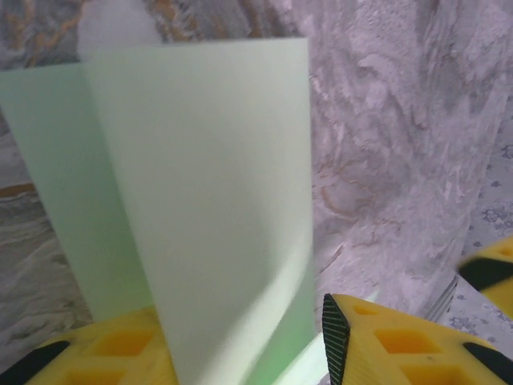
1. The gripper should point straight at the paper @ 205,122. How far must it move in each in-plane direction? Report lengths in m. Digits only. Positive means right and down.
[-0.017, -0.051]
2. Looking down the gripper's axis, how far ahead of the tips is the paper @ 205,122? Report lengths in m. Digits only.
0.021
